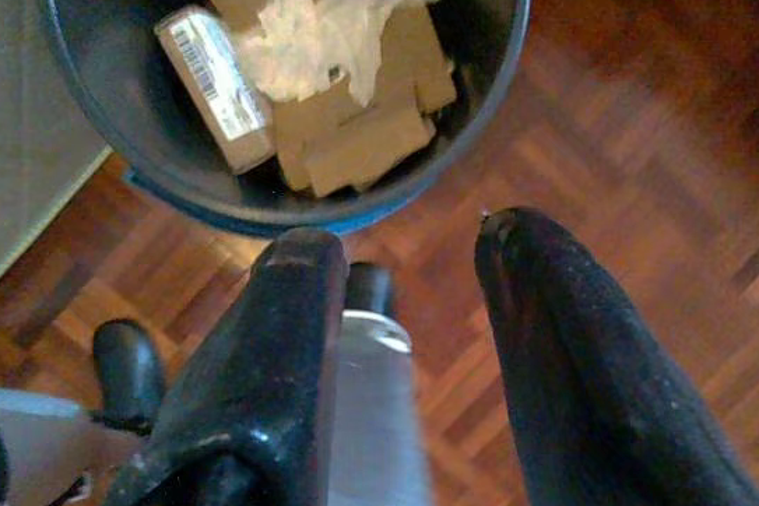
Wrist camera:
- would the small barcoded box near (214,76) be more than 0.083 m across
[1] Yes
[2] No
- 2
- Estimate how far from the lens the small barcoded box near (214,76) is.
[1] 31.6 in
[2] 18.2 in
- 2
